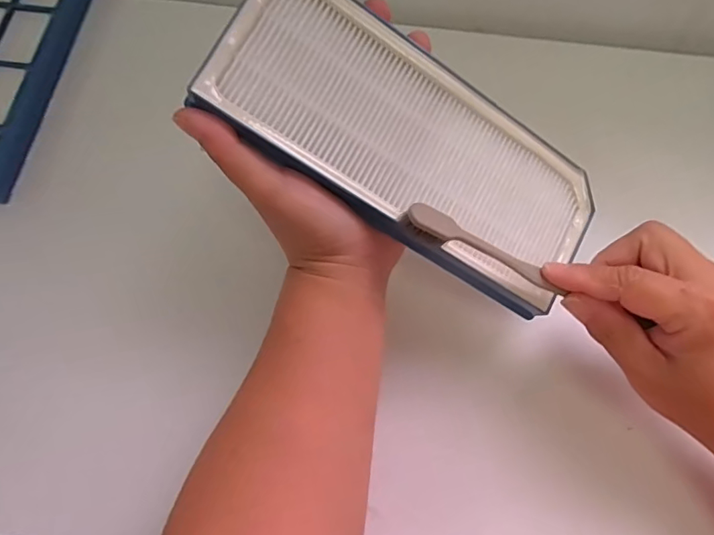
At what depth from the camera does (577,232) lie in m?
0.271

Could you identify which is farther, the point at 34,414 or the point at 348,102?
the point at 34,414

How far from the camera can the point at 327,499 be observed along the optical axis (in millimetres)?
231

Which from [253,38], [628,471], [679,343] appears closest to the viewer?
[679,343]

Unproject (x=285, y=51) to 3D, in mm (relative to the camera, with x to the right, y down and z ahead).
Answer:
(-31, -99, 250)

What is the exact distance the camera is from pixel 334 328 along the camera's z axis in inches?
9.77

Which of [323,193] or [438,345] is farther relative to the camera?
[438,345]

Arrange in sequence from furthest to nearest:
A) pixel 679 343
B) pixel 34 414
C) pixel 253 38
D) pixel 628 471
pixel 34 414, pixel 628 471, pixel 253 38, pixel 679 343

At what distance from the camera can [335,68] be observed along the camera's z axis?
256 millimetres

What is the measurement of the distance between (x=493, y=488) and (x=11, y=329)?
339mm

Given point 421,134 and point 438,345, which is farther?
point 438,345

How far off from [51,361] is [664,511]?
418 mm

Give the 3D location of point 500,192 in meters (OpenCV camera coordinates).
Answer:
(0.078, -0.038, 0.265)

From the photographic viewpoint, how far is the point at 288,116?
245mm

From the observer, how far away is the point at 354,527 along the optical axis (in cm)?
24.5

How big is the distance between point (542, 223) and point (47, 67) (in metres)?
0.372

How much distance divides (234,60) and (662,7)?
334 mm

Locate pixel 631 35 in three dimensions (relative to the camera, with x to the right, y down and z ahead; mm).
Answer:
(221, -182, 400)

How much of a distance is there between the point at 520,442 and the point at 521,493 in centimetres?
2.9

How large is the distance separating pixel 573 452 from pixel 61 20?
0.475 meters

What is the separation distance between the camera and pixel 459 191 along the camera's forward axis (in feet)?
0.845

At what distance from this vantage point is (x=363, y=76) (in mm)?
258

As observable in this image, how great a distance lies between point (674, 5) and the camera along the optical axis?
1.238 feet
